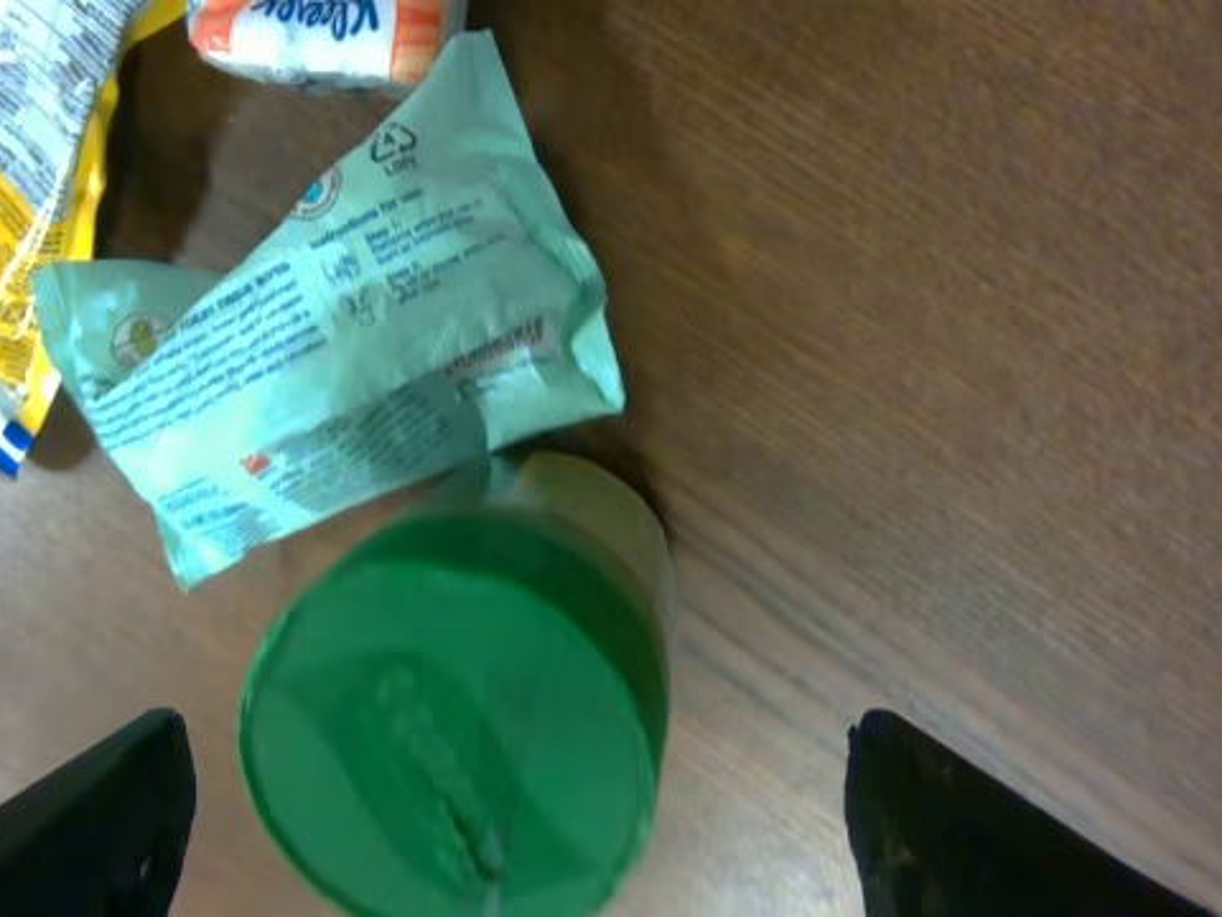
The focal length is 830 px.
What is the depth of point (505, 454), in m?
0.187
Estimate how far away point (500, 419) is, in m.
0.174
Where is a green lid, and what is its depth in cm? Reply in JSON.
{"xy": [454, 699], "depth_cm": 12.0}
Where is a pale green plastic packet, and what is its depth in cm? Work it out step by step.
Pixel: (291, 383)
Endpoints: (96, 430), (560, 214)
Size in the image = sqrt((560 - 96)^2 + (430 - 214)^2) = 512 px
Real size: about 10.4 cm
Depth = focal length * real size / size in the image = 830 * 10.4 / 512 = 16.9 cm
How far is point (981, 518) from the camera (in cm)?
17.8
